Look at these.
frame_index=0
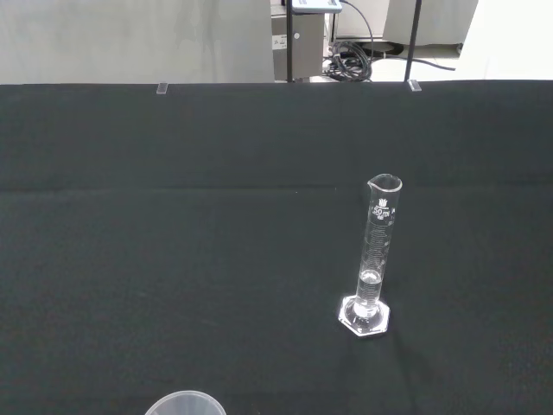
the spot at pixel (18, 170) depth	82.7 cm
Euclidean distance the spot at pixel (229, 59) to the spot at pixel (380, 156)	126.2 cm
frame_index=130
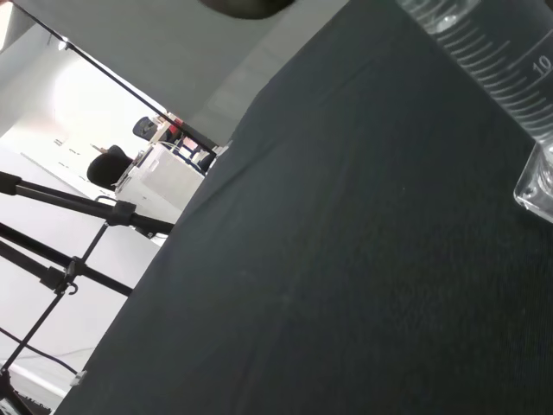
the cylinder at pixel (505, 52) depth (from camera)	14.1 cm
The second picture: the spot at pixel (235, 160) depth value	73.3 cm
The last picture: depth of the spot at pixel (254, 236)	42.7 cm
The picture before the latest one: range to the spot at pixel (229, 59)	198.1 cm
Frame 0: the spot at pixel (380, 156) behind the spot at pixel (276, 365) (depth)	29.9 cm
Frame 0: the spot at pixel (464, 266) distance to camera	68.2 cm
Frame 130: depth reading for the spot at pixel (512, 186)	19.7 cm
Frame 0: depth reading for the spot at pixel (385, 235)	51.9 cm
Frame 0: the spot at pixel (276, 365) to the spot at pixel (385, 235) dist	18.4 cm
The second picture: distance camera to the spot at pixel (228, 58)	206.7 cm
